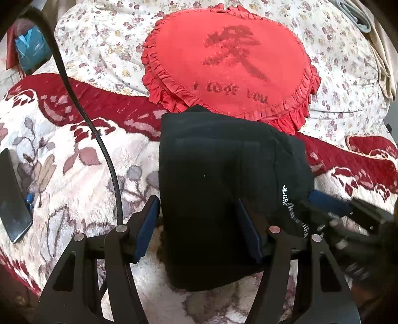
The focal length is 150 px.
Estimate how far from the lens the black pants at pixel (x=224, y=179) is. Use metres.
0.129 m

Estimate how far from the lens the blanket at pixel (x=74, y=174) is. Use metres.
0.167 m

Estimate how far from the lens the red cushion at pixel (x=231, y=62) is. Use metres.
0.220 m

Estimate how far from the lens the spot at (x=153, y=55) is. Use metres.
0.241 m

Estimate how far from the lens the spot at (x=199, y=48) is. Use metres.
0.218 m

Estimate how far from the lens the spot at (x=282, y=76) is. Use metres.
0.230 m

